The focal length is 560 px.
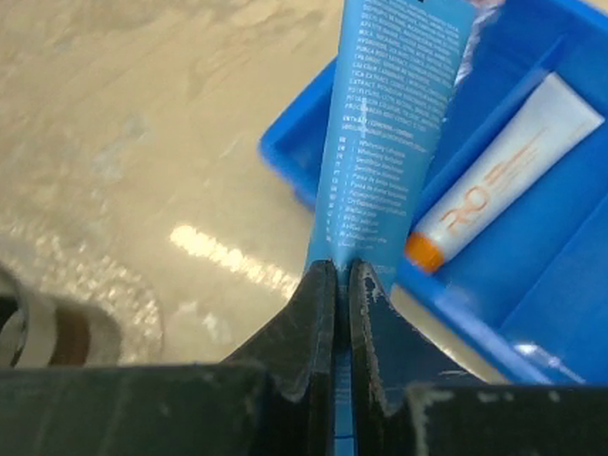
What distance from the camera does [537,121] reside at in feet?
1.196

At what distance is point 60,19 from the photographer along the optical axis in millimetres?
496

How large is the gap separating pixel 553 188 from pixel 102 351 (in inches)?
12.55

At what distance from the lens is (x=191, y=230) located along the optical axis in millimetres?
418

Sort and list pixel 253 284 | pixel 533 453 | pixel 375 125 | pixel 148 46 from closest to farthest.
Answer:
pixel 533 453 → pixel 375 125 → pixel 253 284 → pixel 148 46

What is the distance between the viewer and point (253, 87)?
1.445ft

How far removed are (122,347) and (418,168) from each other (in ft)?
1.036

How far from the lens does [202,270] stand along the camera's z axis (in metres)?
0.408

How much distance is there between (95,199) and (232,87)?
13.6 cm

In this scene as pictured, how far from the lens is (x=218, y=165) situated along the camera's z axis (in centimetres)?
42.8

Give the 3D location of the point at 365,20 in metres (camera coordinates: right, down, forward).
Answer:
(0.015, -0.050, 0.133)

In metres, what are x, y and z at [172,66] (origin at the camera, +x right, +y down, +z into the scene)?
(-0.107, -0.132, 0.460)

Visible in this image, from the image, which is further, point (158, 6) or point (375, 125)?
point (158, 6)

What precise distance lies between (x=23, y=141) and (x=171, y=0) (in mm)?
168

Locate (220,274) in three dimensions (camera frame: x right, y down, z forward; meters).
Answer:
(-0.058, 0.033, 0.404)

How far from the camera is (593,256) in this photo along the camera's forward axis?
351 mm

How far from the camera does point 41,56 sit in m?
0.488

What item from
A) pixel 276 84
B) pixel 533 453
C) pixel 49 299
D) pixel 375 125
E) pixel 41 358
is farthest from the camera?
pixel 276 84

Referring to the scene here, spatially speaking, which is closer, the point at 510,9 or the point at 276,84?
the point at 510,9

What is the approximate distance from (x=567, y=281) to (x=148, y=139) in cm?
32.4

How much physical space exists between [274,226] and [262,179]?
0.038 meters

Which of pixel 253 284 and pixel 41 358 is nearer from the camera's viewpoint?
pixel 41 358

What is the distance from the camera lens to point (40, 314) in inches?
12.29
